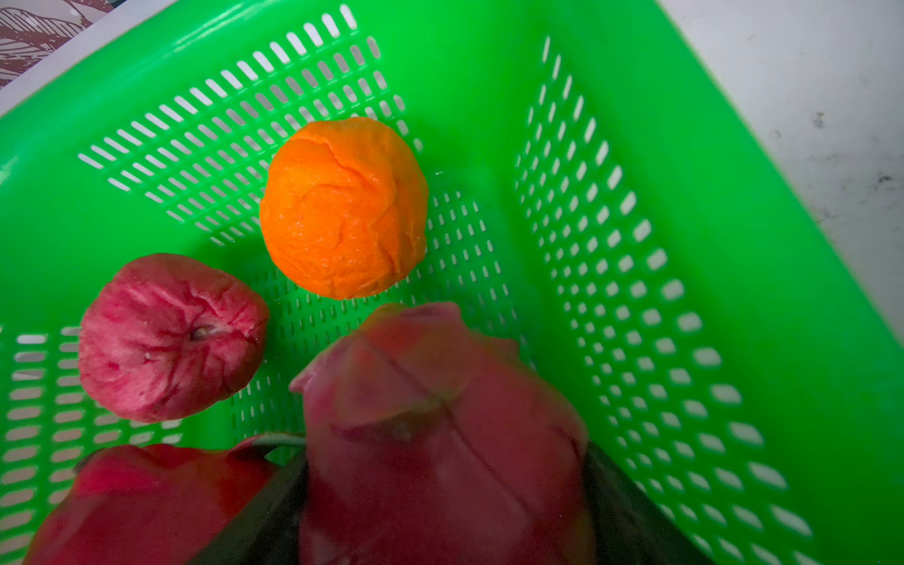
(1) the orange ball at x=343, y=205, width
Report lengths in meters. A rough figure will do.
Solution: To grasp the orange ball at x=343, y=205, the gripper must open about 0.06 meters.
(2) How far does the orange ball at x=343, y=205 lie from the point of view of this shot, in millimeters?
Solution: The depth of the orange ball at x=343, y=205 is 112 millimeters.
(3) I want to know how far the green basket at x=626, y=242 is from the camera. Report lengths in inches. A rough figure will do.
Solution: The green basket at x=626, y=242 lies at roughly 4 inches from the camera.
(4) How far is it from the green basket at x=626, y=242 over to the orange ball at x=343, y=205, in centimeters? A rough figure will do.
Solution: The real-world distance between the green basket at x=626, y=242 and the orange ball at x=343, y=205 is approximately 9 centimeters.
